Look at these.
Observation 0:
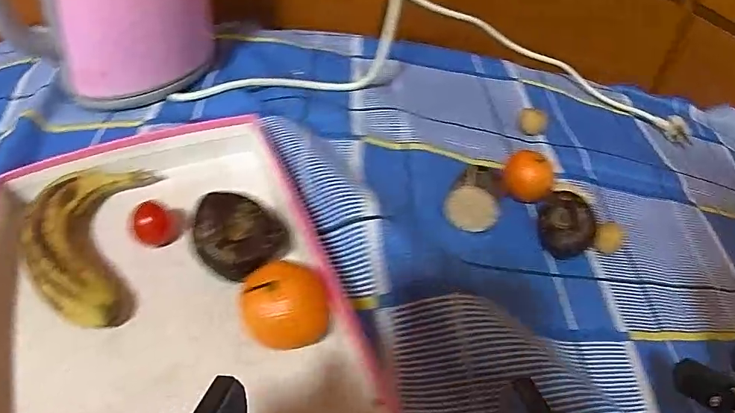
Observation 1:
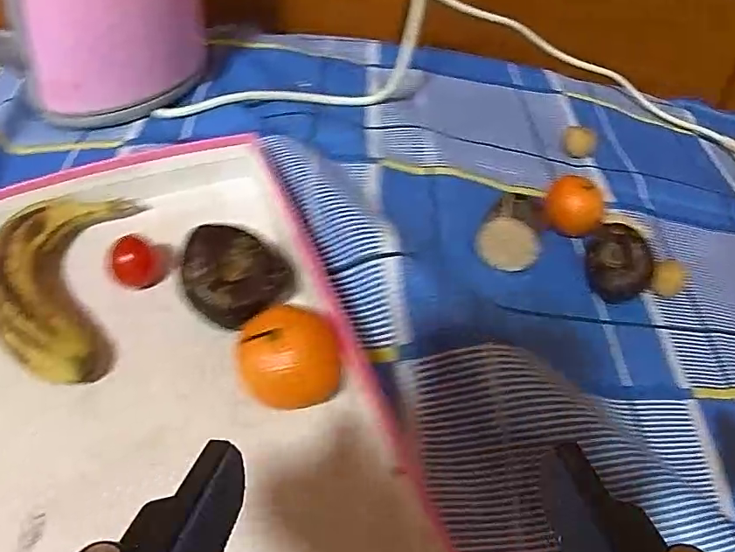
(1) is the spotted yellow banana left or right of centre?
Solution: left
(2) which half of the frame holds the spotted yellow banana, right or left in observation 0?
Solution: left
